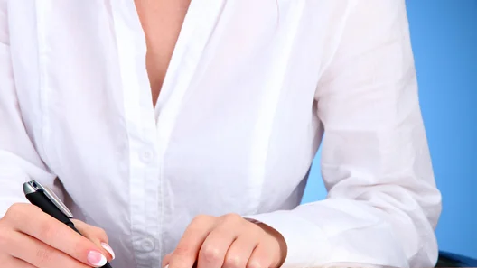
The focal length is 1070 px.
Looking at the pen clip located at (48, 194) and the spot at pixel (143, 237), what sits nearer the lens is the pen clip located at (48, 194).
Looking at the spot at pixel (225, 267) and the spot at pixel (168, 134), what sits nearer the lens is the spot at pixel (225, 267).
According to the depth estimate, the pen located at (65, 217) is 79 cm from the camera.
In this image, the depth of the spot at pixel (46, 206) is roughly 78 cm.
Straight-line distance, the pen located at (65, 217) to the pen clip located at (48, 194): 2 cm.
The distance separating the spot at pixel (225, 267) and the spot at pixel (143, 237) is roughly 26 cm.
